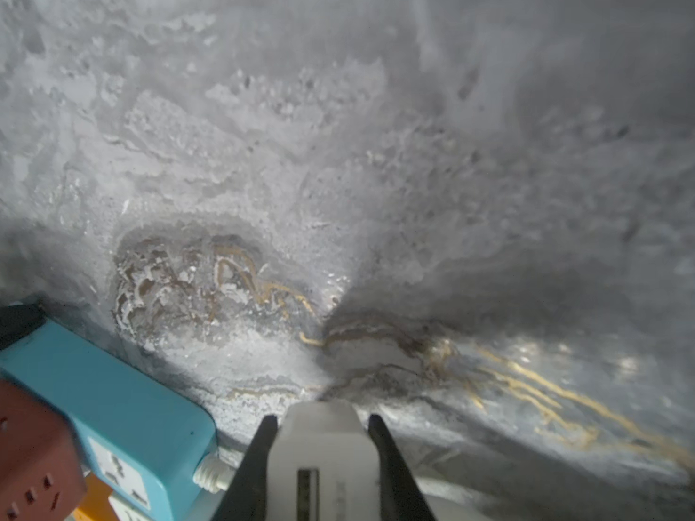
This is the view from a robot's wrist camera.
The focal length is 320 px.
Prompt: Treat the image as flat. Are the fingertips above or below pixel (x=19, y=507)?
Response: Above

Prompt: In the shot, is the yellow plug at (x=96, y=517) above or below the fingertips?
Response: Below

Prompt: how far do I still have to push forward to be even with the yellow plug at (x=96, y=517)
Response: 5.9 cm

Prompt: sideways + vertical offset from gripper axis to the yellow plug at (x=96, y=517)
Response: Left 16.4 cm; down 16.6 cm

